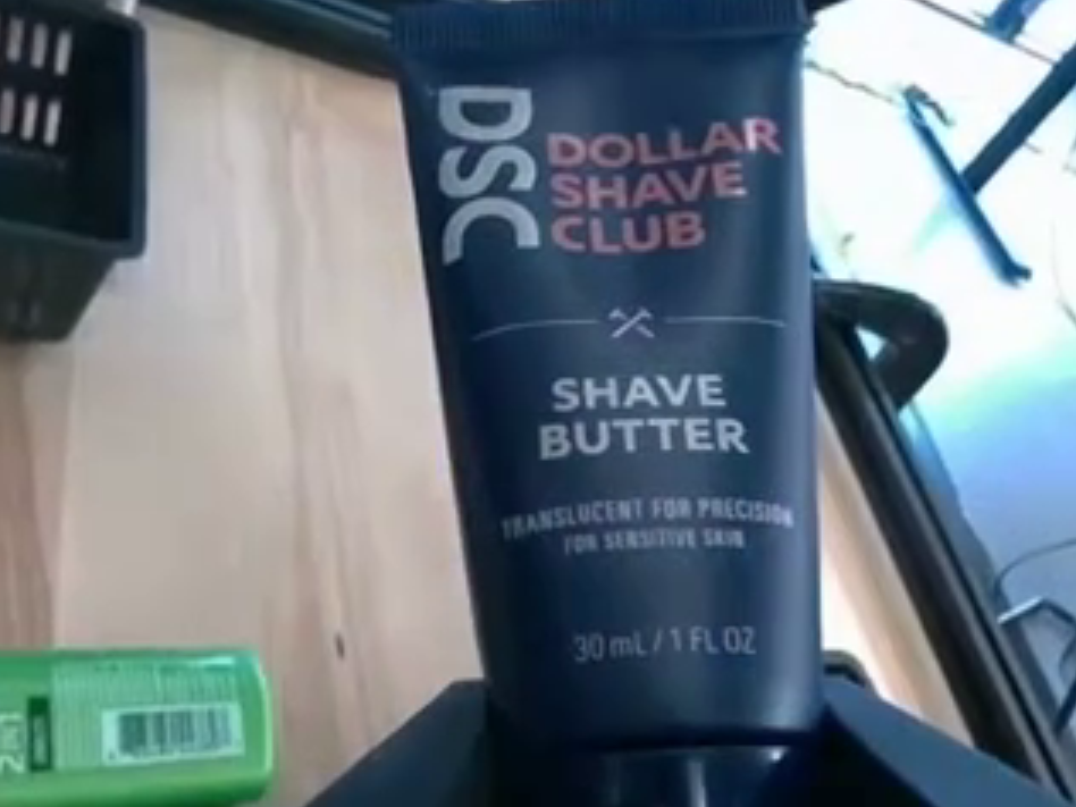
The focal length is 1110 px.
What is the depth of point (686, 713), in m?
0.083
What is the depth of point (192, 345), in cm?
35.2
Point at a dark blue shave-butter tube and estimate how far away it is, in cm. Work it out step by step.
Pixel: (600, 107)
Endpoints: (459, 497), (816, 480)
Size in the image = √((816 − 459)² + (497 − 480)²) = 357 px
Physical size ≈ 2.8 cm
Distance from the camera = focal length × physical size ÷ size in the image = 1110 × 2.8 ÷ 357 = 8.7 cm
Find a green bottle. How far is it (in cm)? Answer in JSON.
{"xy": [11, 737], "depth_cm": 23.1}
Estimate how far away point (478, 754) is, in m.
0.088
